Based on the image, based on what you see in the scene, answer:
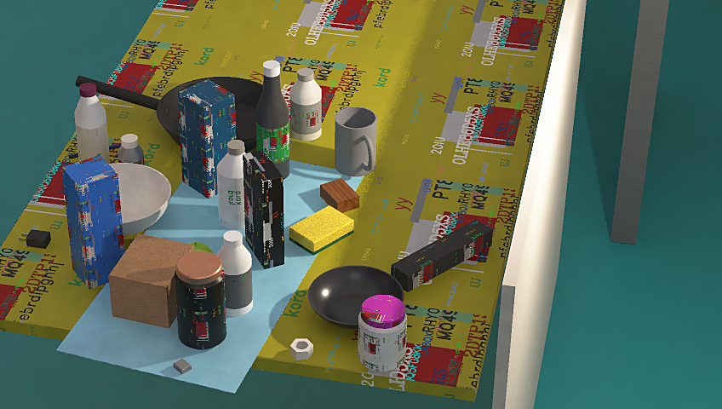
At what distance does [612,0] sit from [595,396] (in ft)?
6.253

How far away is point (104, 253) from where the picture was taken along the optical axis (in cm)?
272.6

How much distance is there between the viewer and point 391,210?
2.948 m

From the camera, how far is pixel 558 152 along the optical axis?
10.601 ft

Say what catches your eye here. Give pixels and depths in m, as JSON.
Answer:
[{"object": "box", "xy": [264, 209], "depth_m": 2.727}, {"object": "charger", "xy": [37, 239], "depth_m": 2.832}]

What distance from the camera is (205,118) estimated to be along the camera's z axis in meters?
2.869

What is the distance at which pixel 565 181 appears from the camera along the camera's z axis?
150.52 inches

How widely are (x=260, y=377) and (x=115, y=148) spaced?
85.3cm

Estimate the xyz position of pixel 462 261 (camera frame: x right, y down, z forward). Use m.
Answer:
(0.175, 0.097, 2.826)

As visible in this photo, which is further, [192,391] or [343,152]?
[192,391]

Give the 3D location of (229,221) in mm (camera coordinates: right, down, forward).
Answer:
(-231, 31, 2885)

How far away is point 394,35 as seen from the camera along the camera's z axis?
11.382 ft

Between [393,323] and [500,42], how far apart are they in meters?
1.083

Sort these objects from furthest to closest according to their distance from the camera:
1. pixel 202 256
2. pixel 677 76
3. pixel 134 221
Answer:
pixel 677 76
pixel 134 221
pixel 202 256

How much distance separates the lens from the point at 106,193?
266.6 centimetres

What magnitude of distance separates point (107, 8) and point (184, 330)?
2735mm

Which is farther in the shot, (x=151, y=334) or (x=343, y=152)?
(x=343, y=152)

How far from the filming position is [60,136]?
14.954 ft
